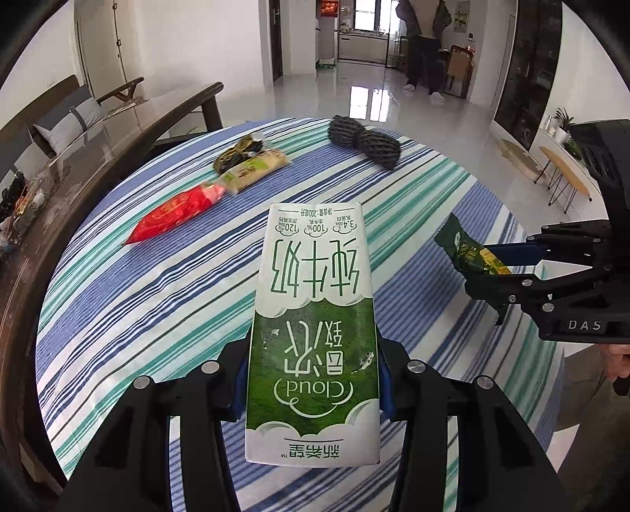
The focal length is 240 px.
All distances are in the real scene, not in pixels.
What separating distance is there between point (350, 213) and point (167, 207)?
0.681 ft

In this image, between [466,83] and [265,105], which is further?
[466,83]

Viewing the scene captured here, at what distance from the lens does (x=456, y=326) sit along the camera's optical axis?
0.546 ft

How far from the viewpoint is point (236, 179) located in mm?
254

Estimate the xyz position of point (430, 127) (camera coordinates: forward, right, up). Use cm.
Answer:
(160.8, 96.1, 113.7)

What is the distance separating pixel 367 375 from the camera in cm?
7.0

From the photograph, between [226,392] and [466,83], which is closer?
[226,392]

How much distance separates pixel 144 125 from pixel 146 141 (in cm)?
8.5

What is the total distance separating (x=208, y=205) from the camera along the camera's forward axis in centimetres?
23.9

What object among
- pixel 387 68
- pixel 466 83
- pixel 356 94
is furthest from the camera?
pixel 387 68

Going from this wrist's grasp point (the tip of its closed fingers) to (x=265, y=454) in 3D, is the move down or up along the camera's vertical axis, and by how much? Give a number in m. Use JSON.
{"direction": "down", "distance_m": 0.027}

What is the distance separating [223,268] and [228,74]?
101.94 inches

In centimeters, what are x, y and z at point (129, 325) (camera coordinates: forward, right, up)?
(16.5, -16.6, -5.5)

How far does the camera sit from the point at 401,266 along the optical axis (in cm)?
20.3

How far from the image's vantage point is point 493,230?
0.233m

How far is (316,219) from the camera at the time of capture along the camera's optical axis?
0.102 m

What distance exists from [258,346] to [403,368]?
4.8cm

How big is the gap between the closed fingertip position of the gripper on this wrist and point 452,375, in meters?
0.113

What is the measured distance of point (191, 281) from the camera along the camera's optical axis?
0.635ft

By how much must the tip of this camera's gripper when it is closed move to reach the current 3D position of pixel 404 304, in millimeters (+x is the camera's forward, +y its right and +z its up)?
(50, 71, 3)

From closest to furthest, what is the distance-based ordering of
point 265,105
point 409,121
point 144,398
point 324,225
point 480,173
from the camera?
point 144,398
point 324,225
point 480,173
point 409,121
point 265,105

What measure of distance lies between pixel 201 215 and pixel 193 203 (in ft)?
0.066

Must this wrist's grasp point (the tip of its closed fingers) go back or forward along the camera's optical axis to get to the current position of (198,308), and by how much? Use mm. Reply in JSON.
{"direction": "forward", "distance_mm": 47}

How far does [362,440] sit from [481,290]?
0.128 m

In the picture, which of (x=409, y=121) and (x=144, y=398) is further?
(x=409, y=121)

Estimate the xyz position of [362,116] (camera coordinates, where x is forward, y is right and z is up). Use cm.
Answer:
(163.4, 38.2, 116.4)

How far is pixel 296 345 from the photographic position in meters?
0.074
